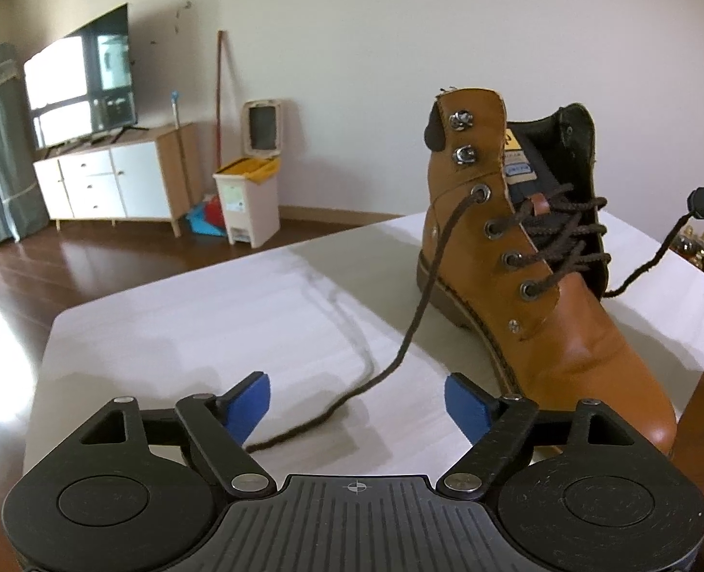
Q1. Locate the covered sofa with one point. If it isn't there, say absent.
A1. absent

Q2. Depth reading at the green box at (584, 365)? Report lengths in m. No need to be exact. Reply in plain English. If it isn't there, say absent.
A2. absent

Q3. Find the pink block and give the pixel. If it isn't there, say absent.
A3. absent

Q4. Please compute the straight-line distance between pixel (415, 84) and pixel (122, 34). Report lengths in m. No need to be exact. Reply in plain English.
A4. About 1.6m, straight-line.

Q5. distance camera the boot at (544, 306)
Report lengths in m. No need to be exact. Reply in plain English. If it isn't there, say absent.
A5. The camera is 0.2m from the boot at (544, 306).

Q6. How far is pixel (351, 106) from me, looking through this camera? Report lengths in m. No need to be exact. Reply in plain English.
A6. It's roughly 1.6m from the lens.

